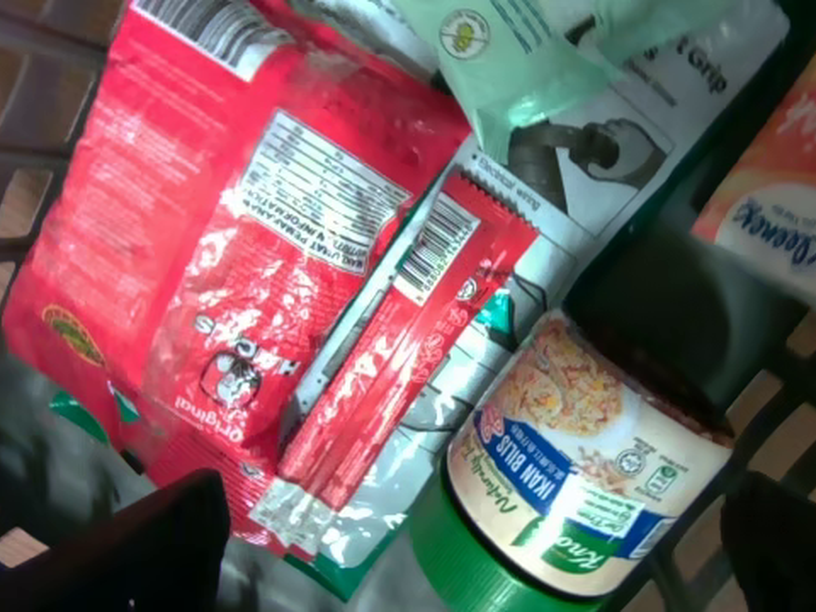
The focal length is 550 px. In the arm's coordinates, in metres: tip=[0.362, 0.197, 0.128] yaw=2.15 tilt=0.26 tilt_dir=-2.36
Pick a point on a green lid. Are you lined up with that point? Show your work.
Green lid: pixel (473, 583)
Going straight down, the gripper lands at: (484, 351)
Gap right in the picture ≈ 0.000 m
Gap up in the picture ≈ -0.053 m
Picture right, in the arm's axes = (cos(yaw), sin(yaw)) = (cos(2.15), sin(2.15)) = (-0.547, 0.837)
Picture up, in the arm's axes = (-sin(yaw), cos(yaw)) = (-0.837, -0.547)
Move = gap right × picture right + gap up × picture up = 0.000 × (-0.547, 0.837) + (-0.053) × (-0.837, -0.547) = (0.044, 0.029) m
Goal = tip + move = (0.362, 0.197) + (0.044, 0.029) = (0.406, 0.226) m
Distance to move = √(0.044² + 0.029²) = 0.053 m
Lined up (within 0.02 m)? 0.053 ≥ 0.02, so no
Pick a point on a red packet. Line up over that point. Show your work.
Red packet: pixel (473, 243)
Going straight down, the gripper lands at: (484, 351)
Gap right in the picture ≈ -0.003 m
Gap up in the picture ≈ 0.037 m
Picture right, in the arm's axes = (cos(yaw), sin(yaw)) = (cos(2.15), sin(2.15)) = (-0.547, 0.837)
Picture up, in the arm's axes = (-sin(yaw), cos(yaw)) = (-0.837, -0.547)
Move = gap right × picture right + gap up × picture up = -0.003 × (-0.547, 0.837) + 0.037 × (-0.837, -0.547) = (-0.029, -0.023) m
Goal = tip + move = (0.362, 0.197) + (-0.029, -0.023) = (0.333, 0.174) m
Distance to move = √((-0.029)² + (-0.023)²) = 0.037 m
Already lined up (within 0.02 m)? 0.037 ≥ 0.02, so no
